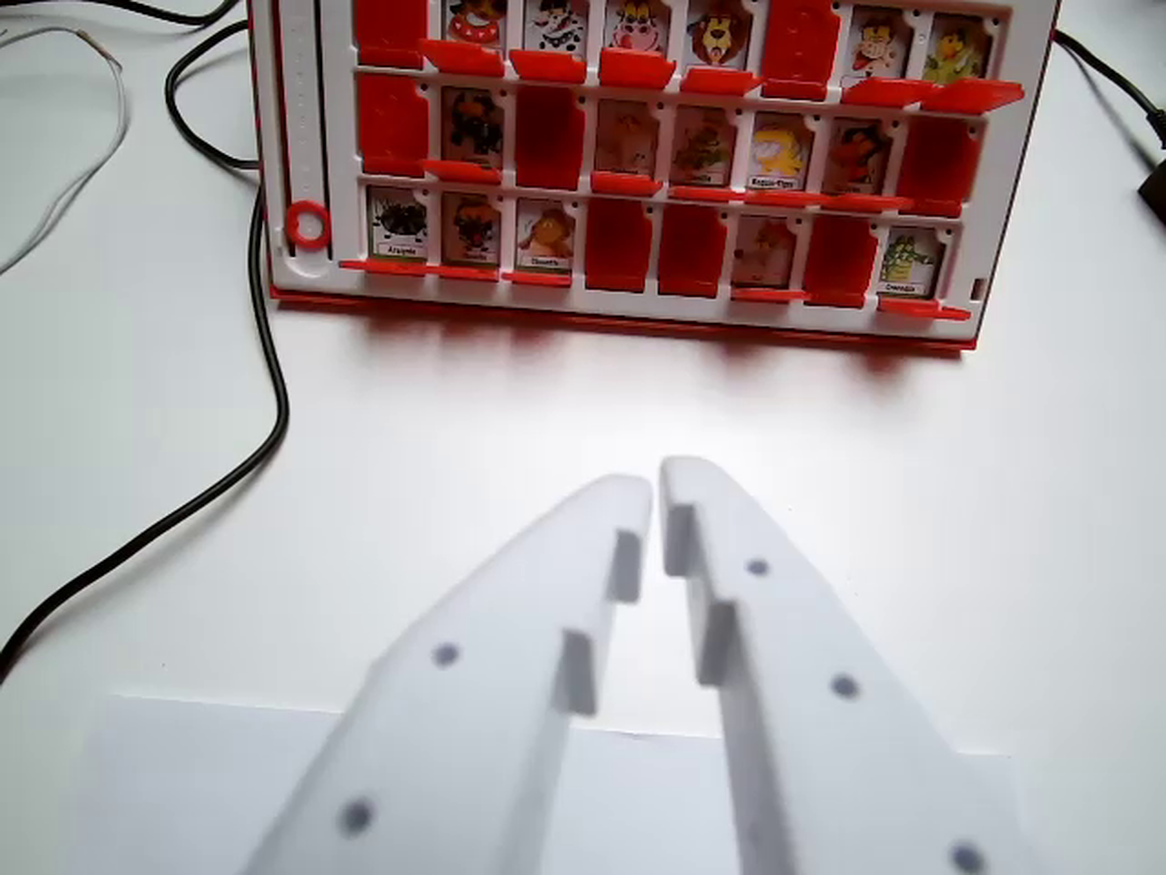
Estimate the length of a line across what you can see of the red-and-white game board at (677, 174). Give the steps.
True size ≈ 30.6 cm
Edge pixels: (265, 174), (1017, 174)
Size in the image = 1017 - 265 = 752 px
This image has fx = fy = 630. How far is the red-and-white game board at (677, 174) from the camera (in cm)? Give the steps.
Distance = focal length * true size / size in the image = 630 * 30.6 / 752 = 25.6 cm
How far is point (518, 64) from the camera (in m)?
0.23
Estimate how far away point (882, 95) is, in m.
0.24
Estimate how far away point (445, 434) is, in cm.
25.7
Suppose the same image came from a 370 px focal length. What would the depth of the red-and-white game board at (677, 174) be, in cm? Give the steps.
Distance = focal length * true size / size in the image = 370 * 30.6 / 752 = 15.1 cm
